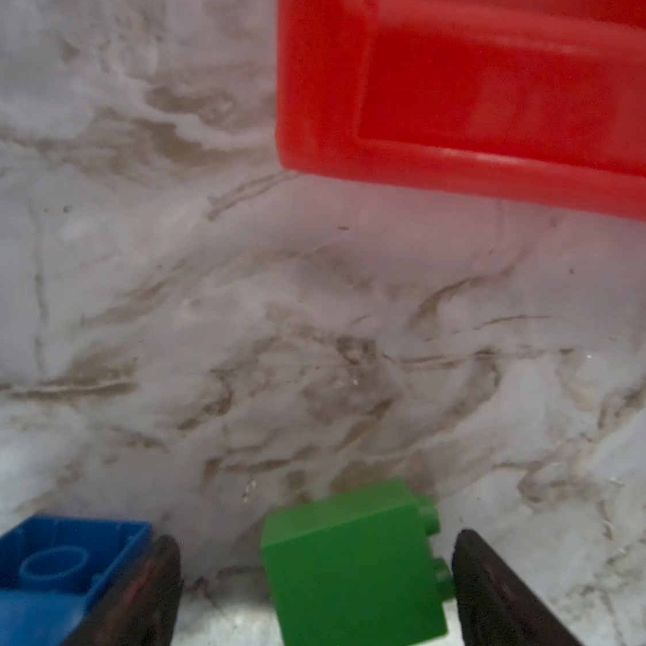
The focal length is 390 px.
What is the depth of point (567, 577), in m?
0.107
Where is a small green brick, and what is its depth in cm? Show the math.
Position in the image: (358, 581)
Opposite edges: (272, 597), (432, 556)
Apparent span = sqrt((432 - 272)**2 + (597 - 556)**2) = 165 px
Real span ~ 3.8 cm
Depth = focal length * real span / apparent span = 390 * 3.8 / 165 = 9.0 cm
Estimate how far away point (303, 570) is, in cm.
9.0
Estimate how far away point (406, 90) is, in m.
0.068
